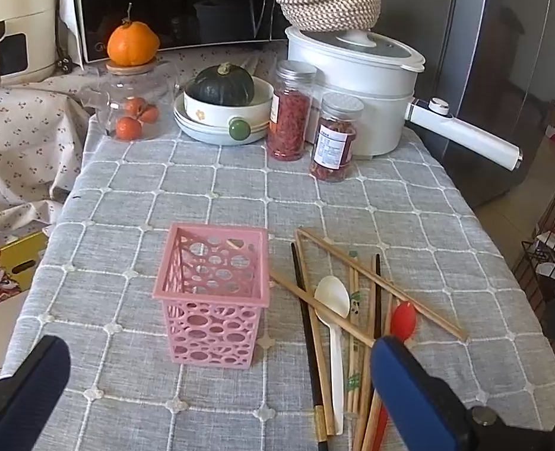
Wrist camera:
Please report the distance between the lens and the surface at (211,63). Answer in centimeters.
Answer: 67.8 centimeters.
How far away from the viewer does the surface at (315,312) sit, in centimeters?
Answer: 34.6 centimeters.
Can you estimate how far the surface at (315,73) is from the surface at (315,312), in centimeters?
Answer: 32.9 centimeters.
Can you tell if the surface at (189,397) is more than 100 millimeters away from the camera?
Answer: Yes.
